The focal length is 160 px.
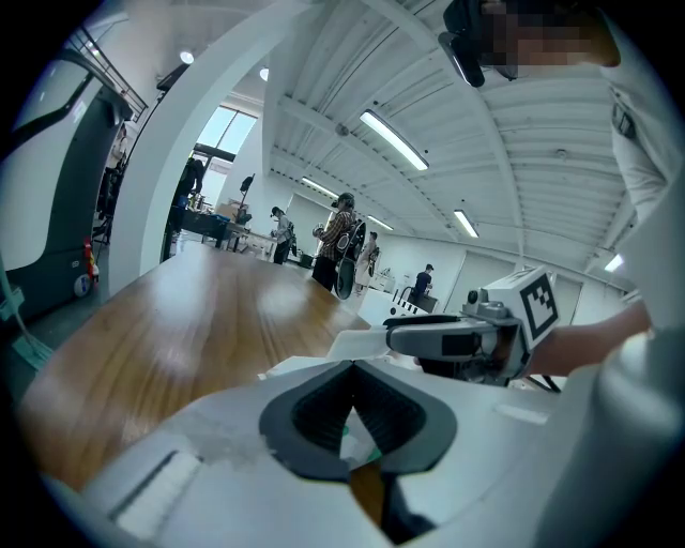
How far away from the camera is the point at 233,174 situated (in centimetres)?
416.1

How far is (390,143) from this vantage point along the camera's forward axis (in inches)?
82.17

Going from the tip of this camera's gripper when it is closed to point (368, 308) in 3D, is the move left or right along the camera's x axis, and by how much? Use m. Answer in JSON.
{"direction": "right", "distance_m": 0.361}

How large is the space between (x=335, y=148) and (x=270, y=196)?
3240mm

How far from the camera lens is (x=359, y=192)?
4309mm

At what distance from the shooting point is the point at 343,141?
2148mm

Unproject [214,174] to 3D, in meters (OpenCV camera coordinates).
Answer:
(-4.454, -3.445, 4.024)

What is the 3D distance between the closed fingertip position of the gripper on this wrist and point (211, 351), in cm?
20.1

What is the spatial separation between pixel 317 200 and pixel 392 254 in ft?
10.463

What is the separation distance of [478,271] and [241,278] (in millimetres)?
5190

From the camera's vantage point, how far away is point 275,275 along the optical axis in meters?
0.635

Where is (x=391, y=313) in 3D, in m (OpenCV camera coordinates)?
(0.641, 0.523, 2.241)

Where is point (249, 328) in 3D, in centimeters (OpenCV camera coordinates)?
(-17.1, 9.1, 25.5)

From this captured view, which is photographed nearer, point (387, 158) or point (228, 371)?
point (228, 371)

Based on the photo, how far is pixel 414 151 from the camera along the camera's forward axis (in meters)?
1.721

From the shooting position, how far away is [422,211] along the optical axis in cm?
396.0

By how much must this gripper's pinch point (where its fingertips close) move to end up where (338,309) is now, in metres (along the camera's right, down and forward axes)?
(-0.034, 0.058, 0.422)

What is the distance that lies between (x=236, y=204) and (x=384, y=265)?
541.5 centimetres

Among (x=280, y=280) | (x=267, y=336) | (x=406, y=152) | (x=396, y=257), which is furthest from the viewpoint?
(x=396, y=257)

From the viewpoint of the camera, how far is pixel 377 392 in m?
0.076

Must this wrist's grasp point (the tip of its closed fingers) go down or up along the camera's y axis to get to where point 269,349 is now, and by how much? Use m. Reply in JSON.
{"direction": "down", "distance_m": 0.061}

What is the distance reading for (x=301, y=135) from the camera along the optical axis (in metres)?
2.528

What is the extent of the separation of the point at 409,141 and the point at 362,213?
282.2 cm

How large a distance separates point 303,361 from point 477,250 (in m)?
5.261

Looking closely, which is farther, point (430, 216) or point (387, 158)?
point (430, 216)

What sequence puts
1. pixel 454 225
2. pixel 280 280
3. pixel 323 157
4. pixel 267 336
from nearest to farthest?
pixel 267 336, pixel 280 280, pixel 323 157, pixel 454 225

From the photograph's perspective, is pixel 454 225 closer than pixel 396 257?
Yes
